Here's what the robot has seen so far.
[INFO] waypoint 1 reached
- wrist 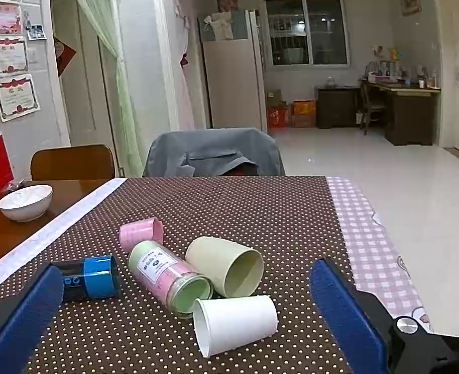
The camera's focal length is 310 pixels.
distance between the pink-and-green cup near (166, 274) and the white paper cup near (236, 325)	0.124 meters
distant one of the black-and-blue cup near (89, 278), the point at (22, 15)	the point at (22, 15)
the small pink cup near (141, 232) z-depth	0.530 meters
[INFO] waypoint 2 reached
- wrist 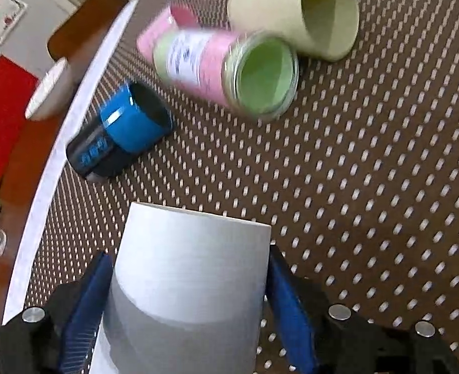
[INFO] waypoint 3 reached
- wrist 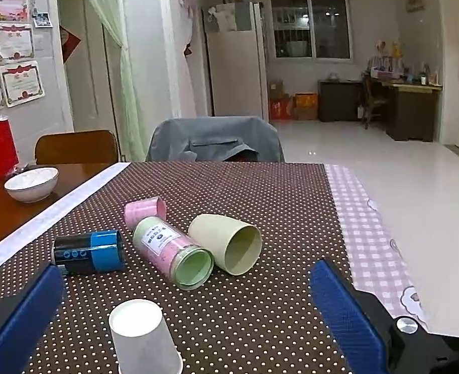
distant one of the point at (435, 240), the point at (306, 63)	the point at (306, 63)
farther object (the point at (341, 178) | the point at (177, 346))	the point at (341, 178)
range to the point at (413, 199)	2.148 meters
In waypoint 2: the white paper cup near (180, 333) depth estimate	0.084 meters
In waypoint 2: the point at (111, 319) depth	0.091 meters
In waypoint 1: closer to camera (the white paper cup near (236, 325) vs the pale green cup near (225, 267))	the white paper cup
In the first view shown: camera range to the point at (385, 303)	0.383 meters
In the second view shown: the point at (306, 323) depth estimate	0.075 meters
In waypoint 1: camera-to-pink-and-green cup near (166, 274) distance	0.395 meters
